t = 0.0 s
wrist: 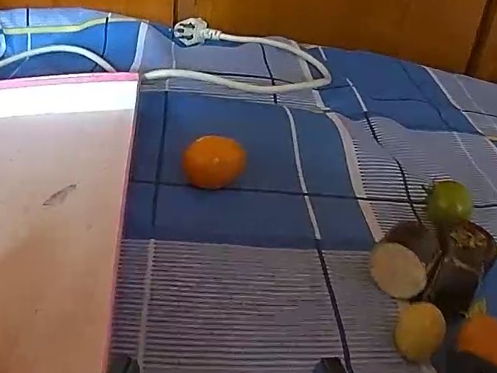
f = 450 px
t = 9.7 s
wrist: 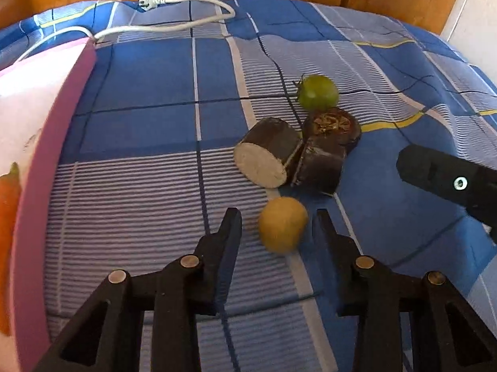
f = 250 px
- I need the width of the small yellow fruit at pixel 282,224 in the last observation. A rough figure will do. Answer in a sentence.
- That'd be about 1 inch.
